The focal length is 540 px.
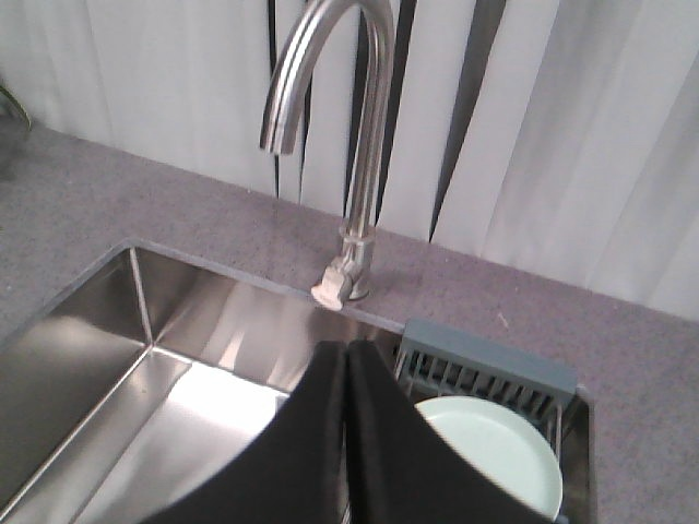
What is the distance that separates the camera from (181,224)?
0.74m

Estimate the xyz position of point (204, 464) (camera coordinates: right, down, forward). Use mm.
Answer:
(-192, 277, 702)

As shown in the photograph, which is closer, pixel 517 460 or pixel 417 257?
pixel 517 460

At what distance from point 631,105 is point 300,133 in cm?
39.6

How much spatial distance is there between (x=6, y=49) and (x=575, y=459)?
0.96m

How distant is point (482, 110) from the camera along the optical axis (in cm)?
62.6

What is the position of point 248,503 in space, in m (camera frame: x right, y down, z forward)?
(-0.012, 0.029, 0.061)

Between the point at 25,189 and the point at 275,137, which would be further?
the point at 25,189

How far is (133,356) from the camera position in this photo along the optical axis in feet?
2.59

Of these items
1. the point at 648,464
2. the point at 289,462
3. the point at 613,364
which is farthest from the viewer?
the point at 613,364

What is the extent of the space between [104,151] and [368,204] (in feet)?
1.66

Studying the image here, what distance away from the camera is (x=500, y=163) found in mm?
662

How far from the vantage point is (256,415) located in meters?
0.76

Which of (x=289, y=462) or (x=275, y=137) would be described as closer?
(x=289, y=462)

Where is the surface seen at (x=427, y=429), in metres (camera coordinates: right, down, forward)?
(0.011, 0.027, 0.083)

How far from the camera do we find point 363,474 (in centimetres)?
7.5

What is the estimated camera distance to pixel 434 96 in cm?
63.9

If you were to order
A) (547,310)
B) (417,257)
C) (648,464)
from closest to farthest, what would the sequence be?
(648,464) → (547,310) → (417,257)

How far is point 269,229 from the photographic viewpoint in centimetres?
75.4

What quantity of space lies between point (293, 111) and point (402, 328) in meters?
0.36

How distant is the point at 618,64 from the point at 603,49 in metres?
0.02

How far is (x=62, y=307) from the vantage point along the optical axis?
0.63 m

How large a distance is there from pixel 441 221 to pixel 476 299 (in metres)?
0.12
